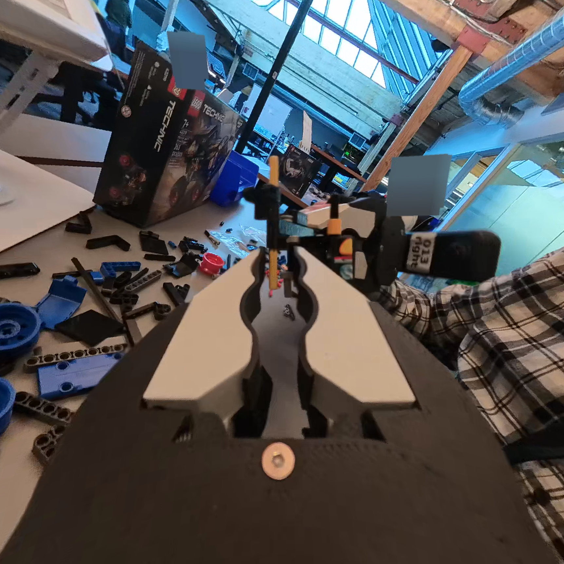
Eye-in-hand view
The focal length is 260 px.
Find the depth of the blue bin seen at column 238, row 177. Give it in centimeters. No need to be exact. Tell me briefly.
About 58cm.
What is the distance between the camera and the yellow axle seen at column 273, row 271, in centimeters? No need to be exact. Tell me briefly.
Approximately 15cm.
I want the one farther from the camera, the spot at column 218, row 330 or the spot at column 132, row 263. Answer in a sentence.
I'd go with the spot at column 132, row 263.
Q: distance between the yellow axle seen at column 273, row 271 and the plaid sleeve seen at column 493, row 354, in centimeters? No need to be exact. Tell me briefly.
Just about 30cm.
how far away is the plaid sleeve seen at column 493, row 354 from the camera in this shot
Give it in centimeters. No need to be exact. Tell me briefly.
About 30cm.
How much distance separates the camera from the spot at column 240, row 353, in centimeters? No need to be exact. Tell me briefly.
Looks like 8cm.
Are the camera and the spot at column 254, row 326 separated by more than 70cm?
Nope.
